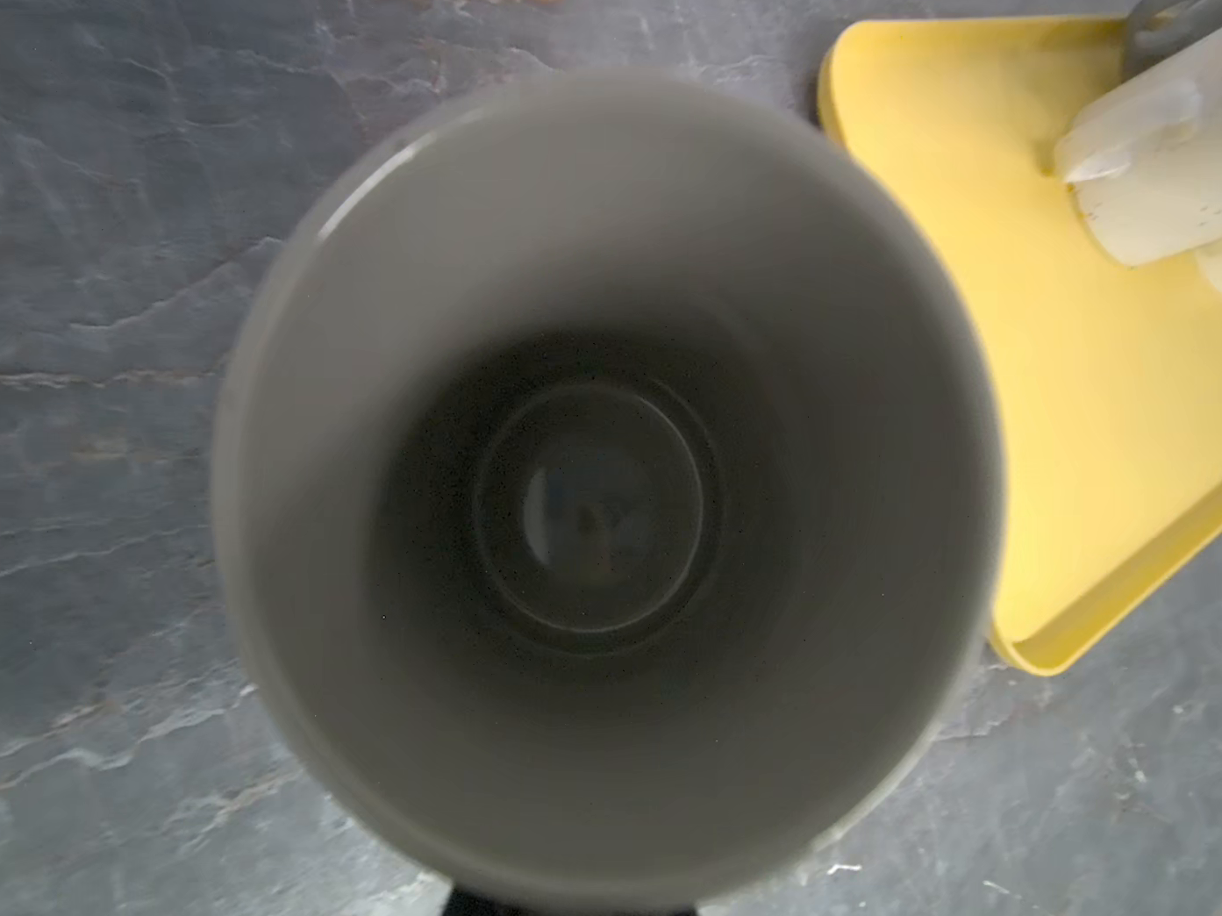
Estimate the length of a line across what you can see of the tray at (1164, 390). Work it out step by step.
True span: about 27.3 cm
Edge pixels: (999, 19), (1178, 568)
Span in pixels = sqrt((1178 - 999)^2 + (568 - 19)^2) = 577 px
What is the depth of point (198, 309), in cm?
15.3
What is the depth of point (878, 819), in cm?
22.1
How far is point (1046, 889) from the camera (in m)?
0.252
